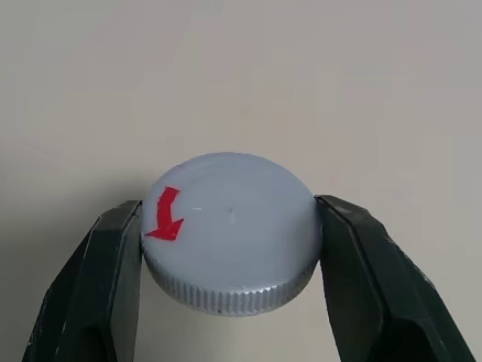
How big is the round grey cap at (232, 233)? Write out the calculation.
True size ≈ 4.7 cm
Opposite edges: (140, 233), (321, 233)
Size in pixels = 321 - 140 = 181 px
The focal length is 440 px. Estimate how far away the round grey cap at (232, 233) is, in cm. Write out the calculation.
Depth = focal length · true size / size in pixels = 440 · 4.7 / 181 = 11.4 cm
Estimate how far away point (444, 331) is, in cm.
7.2
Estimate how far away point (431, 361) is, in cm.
6.9
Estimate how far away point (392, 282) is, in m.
0.082
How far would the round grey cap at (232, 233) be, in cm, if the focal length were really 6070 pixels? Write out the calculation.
Depth = focal length · true size / size in pixels = 6070 · 4.7 / 181 = 157.6 cm
